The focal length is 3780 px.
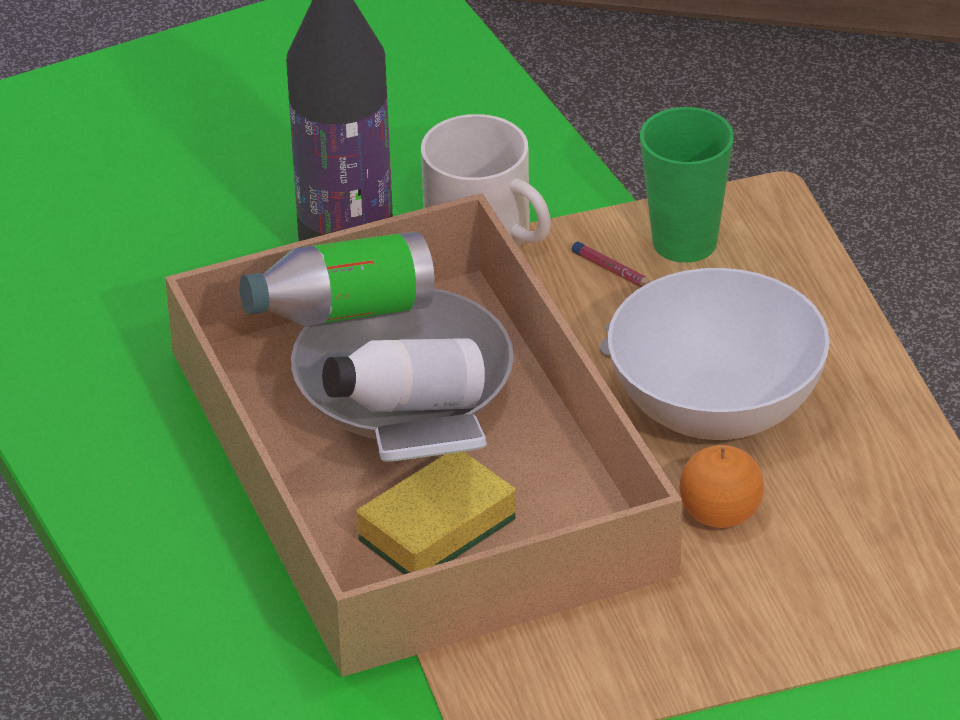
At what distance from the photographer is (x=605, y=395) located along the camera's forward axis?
2761 millimetres

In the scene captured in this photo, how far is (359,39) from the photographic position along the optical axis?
2864 mm

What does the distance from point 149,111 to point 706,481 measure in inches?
26.95

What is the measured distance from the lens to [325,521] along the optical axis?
2.771 m

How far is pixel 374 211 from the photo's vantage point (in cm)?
295.8

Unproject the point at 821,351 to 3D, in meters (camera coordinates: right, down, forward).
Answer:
(0.256, -0.006, 2.828)

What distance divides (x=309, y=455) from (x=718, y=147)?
42.0cm

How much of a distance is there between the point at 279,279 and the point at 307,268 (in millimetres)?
23

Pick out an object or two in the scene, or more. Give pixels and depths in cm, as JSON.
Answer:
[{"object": "cup", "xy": [686, 180], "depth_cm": 292.6}, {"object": "mug", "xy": [485, 169], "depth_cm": 304.1}]

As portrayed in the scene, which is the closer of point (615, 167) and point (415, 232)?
point (415, 232)

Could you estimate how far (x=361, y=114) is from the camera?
2.890 meters

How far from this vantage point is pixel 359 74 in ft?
9.411

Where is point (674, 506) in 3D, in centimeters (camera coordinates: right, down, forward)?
(13.8, 10.4, 267.6)

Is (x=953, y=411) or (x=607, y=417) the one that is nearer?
(x=607, y=417)

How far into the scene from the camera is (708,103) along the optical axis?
4482mm

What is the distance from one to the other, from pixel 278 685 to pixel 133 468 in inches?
10.09

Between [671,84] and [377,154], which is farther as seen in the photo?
[671,84]

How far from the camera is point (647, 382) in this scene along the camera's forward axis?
286.4 centimetres
